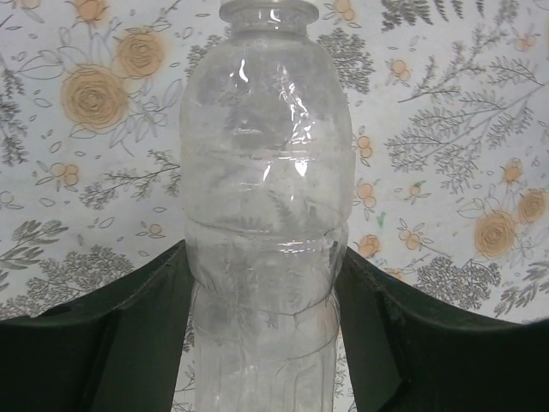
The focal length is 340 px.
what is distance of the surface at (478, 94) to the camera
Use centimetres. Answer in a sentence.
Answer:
The surface at (478, 94) has a depth from the camera of 26.2 cm.
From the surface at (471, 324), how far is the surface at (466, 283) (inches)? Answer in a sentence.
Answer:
Taking depth into account, the surface at (471, 324) and the surface at (466, 283) are 10.4 in apart.
